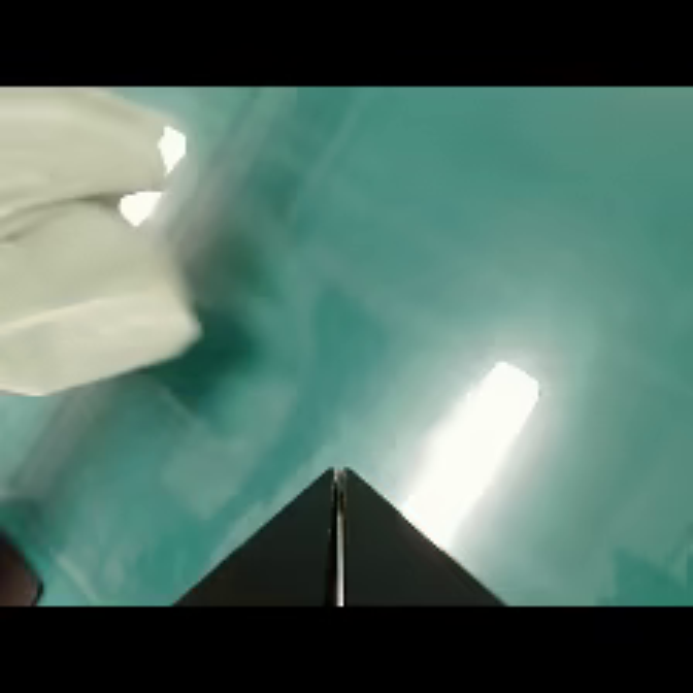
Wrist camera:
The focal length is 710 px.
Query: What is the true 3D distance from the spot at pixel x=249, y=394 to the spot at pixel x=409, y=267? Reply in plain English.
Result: The estimated distance from the spot at pixel x=409, y=267 to the spot at pixel x=249, y=394 is 15.2 centimeters.
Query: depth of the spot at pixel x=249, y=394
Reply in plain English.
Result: The distance between the lens and the spot at pixel x=249, y=394 is 53.8 centimeters.
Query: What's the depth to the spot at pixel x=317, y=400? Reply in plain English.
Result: Relative to the camera, the spot at pixel x=317, y=400 sits at a depth of 50.9 centimeters.
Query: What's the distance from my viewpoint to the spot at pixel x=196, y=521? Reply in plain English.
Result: Looking through the camera, the spot at pixel x=196, y=521 is about 53.7 centimeters away.
